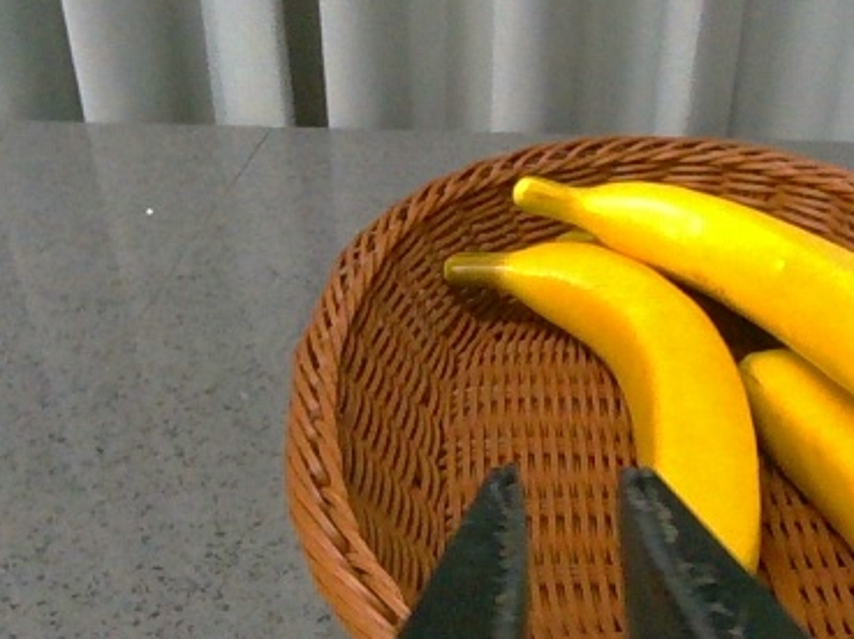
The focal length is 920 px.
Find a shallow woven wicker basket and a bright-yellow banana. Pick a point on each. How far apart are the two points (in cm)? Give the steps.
Shallow woven wicker basket: at (431, 385), depth ≈ 35.2 cm
Bright-yellow banana: at (838, 306), depth ≈ 28.7 cm
Difference across the image ≈ 13.3 cm
Depth difference = 35.2 - 28.7 = 6.5 cm
Total distance = sqrt(difference across the image^2 + depth difference^2) = sqrt(13.3^2 + 6.5^2) = 14.8 cm
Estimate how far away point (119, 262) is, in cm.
46.9
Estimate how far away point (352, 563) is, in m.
0.213
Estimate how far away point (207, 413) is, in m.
0.363
